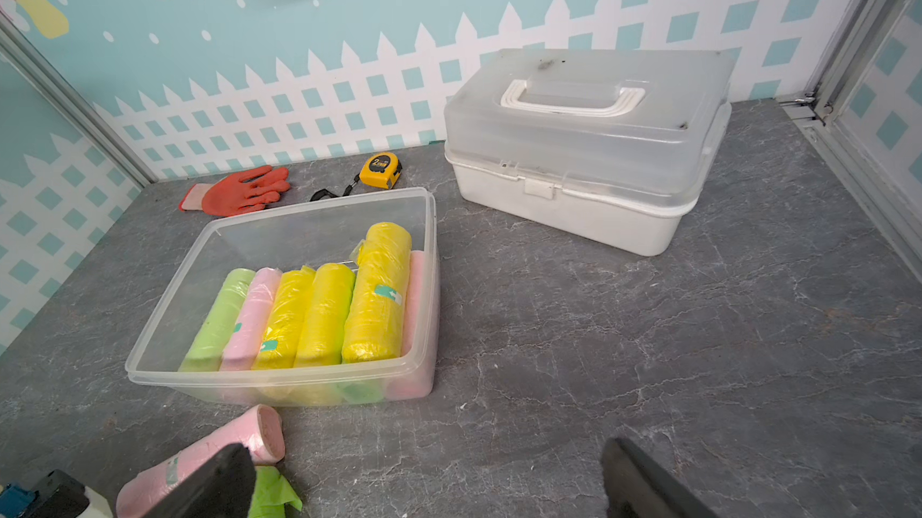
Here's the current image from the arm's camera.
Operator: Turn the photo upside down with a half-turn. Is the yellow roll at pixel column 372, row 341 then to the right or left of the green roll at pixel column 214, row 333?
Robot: left
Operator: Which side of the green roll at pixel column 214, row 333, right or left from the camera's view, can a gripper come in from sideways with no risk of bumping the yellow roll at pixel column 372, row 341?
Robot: left
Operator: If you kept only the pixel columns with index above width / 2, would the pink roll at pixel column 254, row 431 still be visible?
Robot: no
